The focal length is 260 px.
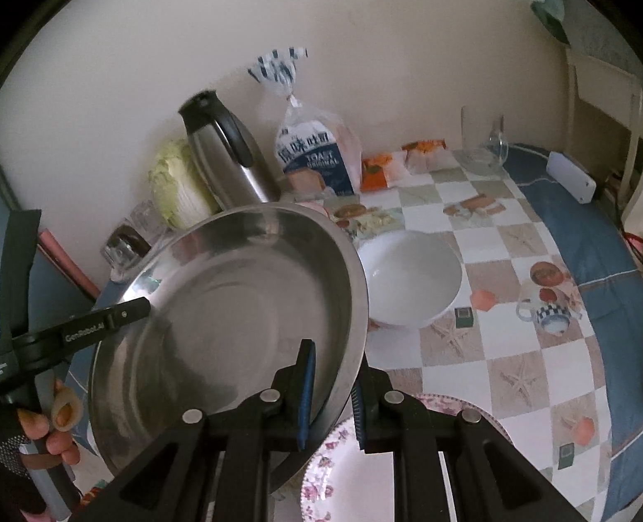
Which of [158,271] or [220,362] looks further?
[158,271]

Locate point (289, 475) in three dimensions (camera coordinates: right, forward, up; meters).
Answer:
(-0.014, 0.075, -0.086)

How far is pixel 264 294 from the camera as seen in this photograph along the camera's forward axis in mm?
184

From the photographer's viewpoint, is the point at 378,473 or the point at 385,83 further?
the point at 385,83

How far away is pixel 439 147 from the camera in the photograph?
40.5cm

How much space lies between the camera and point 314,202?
1.520 feet

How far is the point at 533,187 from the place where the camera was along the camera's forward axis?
1.037ft

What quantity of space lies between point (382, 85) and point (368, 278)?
1.299 feet

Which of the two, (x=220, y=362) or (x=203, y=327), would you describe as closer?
(x=220, y=362)

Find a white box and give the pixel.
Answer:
(570, 181)

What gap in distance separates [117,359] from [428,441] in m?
0.240

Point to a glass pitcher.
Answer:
[484,141]

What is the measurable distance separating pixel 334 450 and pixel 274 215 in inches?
7.96

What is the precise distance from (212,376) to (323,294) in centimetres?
10.0

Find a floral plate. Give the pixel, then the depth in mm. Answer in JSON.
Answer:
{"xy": [365, 464], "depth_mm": 164}

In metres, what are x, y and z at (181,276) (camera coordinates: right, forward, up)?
(-0.136, 0.221, -0.013)

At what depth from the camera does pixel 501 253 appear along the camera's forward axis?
0.264 metres

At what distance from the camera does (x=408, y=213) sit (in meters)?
0.365

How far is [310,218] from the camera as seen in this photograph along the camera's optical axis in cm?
17.3

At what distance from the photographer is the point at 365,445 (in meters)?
0.060
